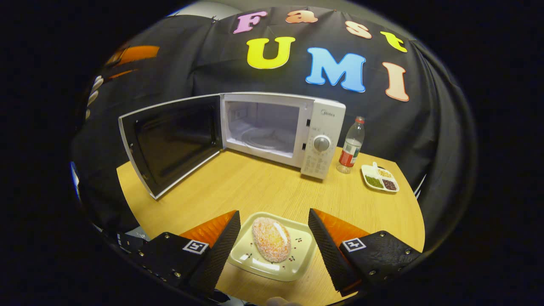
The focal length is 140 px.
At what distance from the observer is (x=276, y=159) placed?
44.0 centimetres

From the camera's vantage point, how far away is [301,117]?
0.346 meters

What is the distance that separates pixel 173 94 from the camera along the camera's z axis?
2.512 ft

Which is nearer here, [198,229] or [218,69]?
[198,229]

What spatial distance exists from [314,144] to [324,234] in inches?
11.00

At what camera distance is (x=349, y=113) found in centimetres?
62.5

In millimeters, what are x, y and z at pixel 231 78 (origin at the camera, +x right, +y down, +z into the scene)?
(-283, -607, 763)

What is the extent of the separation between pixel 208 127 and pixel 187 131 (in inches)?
3.51

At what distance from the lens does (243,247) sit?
194mm

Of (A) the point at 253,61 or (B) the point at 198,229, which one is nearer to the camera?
(B) the point at 198,229

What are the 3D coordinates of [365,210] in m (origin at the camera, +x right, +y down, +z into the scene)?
(0.254, 0.168, 0.281)

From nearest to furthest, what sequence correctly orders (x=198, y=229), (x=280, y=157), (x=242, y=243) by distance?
(x=198, y=229) → (x=242, y=243) → (x=280, y=157)

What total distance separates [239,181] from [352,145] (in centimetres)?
38.1

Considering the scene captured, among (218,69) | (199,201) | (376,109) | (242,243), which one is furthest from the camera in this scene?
(218,69)

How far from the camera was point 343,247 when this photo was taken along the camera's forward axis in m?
0.061

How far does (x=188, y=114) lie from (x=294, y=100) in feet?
0.972

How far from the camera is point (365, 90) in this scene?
535 mm

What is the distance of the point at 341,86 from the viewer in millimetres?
584

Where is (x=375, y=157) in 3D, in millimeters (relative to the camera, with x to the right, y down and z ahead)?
(529, 6, 561)

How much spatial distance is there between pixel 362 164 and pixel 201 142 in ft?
2.076

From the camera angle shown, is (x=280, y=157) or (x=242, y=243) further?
(x=280, y=157)

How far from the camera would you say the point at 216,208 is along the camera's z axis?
276mm

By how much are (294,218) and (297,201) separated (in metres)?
0.056
